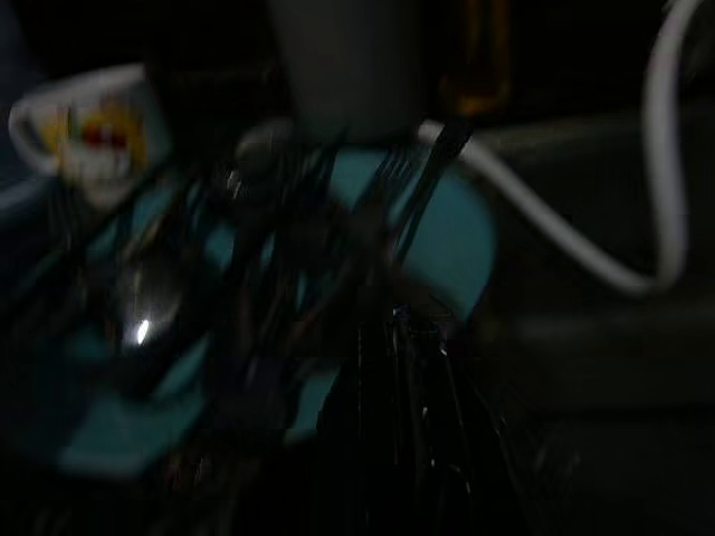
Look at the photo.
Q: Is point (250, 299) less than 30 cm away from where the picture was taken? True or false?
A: true
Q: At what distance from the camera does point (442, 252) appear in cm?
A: approx. 18.9 cm
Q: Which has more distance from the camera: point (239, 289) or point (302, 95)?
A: point (302, 95)
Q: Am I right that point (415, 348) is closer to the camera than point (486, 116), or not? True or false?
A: true
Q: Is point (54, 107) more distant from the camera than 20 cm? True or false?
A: true
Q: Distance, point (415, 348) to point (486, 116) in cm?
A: approx. 34.8 cm
